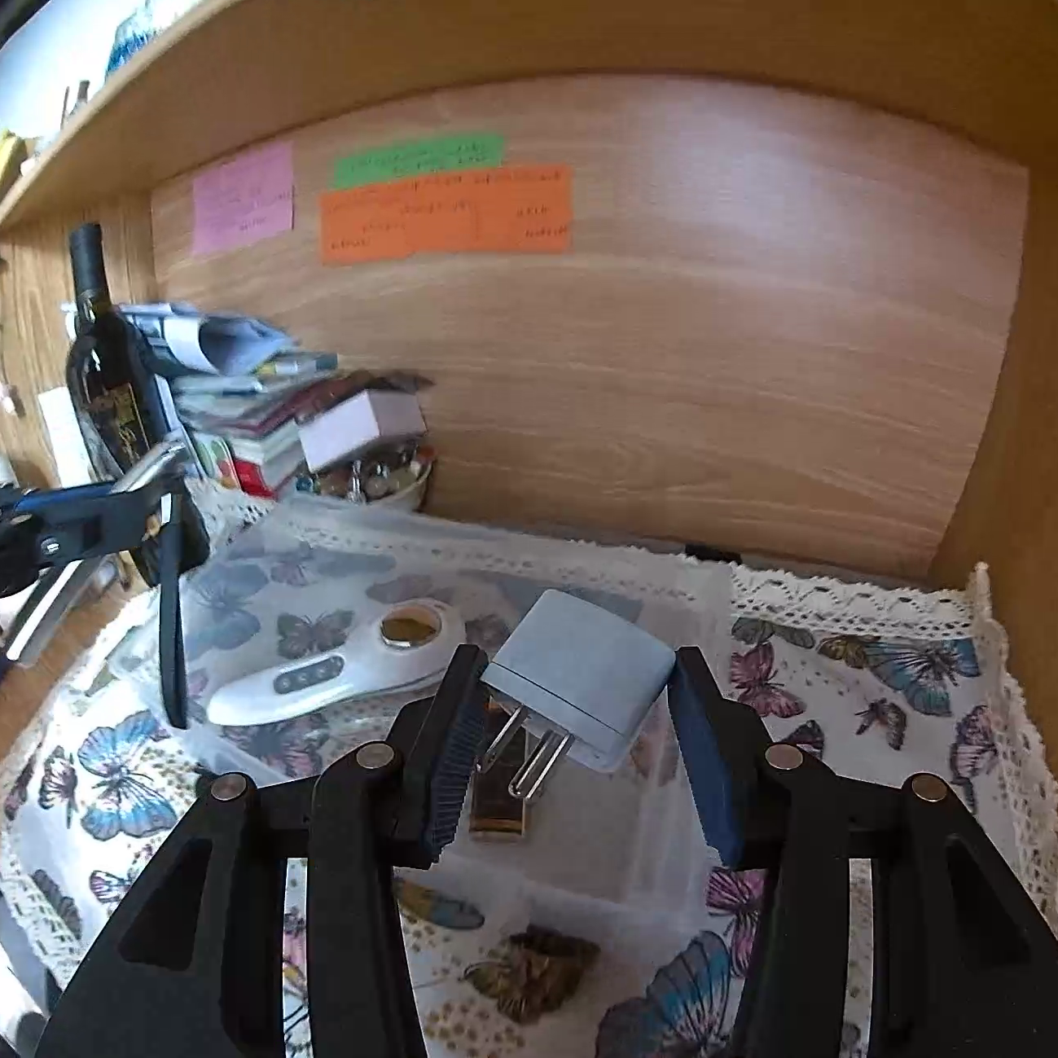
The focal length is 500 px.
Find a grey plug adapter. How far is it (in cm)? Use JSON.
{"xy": [581, 680], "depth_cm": 10.5}
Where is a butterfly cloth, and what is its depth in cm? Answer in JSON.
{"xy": [872, 677], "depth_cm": 25.7}
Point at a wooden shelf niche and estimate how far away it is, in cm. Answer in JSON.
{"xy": [671, 364], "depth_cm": 32.2}
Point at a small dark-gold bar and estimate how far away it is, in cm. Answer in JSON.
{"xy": [498, 802], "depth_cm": 18.9}
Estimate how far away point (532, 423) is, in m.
0.37
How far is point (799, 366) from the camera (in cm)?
29.9
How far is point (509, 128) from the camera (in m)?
0.25
